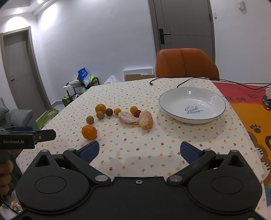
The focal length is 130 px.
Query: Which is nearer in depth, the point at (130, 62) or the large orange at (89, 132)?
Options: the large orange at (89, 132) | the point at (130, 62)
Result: the large orange at (89, 132)
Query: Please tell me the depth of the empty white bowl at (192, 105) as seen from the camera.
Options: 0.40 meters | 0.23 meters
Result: 0.40 meters
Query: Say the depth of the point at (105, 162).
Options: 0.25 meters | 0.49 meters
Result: 0.25 meters
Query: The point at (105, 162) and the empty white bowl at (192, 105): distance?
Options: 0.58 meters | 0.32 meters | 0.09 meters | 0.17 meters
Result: 0.32 meters
